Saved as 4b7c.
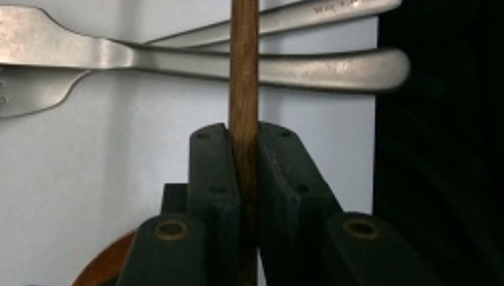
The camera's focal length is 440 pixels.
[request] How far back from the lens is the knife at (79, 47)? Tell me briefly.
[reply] 14.5 centimetres from the camera.
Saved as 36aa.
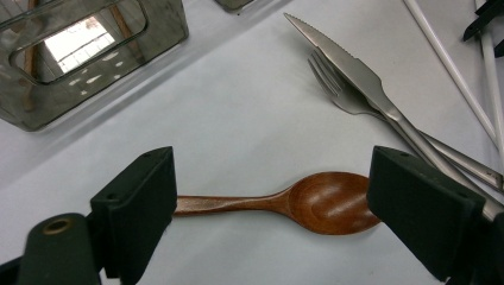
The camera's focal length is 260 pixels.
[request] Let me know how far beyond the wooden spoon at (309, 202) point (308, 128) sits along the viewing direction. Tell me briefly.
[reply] 3.1 centimetres behind.
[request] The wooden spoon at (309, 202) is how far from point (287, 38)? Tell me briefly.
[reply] approx 14.8 centimetres
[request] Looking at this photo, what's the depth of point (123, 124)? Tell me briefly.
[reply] 19.9 centimetres, roughly.
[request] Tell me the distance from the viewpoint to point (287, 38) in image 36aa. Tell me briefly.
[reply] 23.4 centimetres.
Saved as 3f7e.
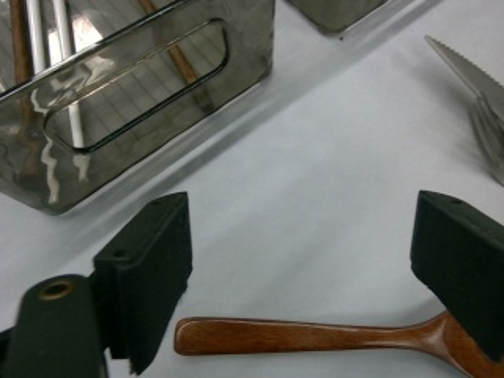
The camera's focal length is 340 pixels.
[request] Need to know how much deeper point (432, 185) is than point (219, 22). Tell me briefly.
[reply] I'd say 3.0 centimetres.
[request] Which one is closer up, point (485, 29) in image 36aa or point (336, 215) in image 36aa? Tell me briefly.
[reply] Point (336, 215) in image 36aa is the nearer one.
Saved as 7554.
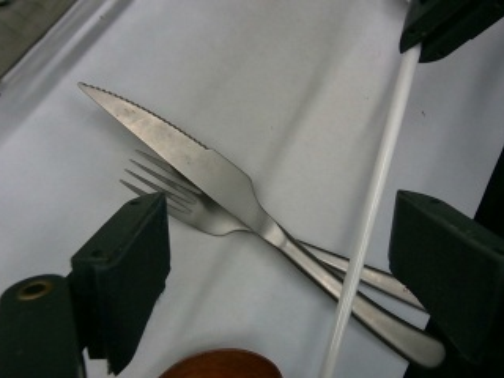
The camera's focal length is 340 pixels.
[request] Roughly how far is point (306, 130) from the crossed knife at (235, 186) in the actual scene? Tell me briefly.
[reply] Best guess: 6.0 centimetres.
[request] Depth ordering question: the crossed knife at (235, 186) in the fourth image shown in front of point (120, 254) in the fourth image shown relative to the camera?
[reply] Nope
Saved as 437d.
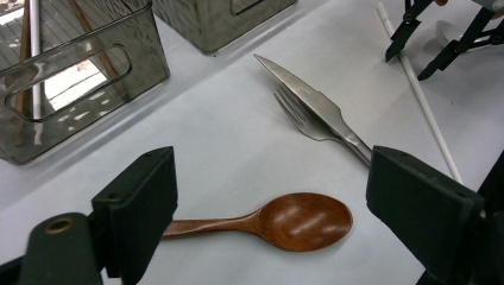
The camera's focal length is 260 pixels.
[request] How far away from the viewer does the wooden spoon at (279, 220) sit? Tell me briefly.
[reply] 18.6 centimetres from the camera.
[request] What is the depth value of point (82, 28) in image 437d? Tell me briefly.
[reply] Close to 28.2 centimetres.
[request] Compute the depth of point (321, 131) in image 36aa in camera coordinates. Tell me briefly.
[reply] The camera is 20.1 centimetres from point (321, 131) in image 36aa.
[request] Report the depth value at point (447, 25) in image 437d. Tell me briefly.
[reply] I'd estimate 29.2 centimetres.
